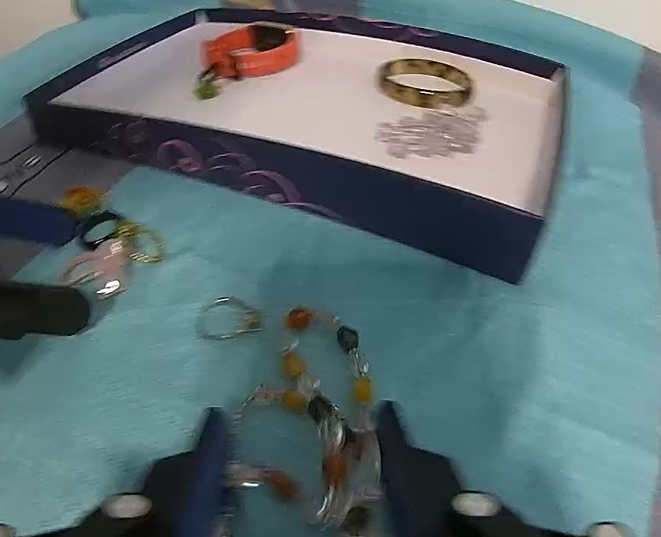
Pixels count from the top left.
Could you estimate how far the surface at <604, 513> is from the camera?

3.9 in.

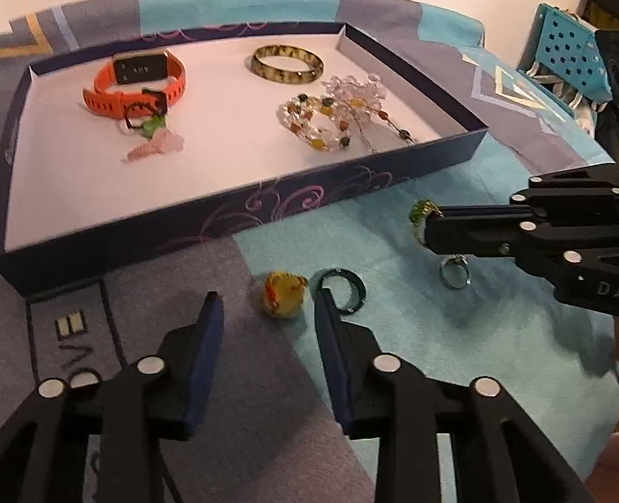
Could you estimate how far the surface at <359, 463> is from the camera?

4.3 in.

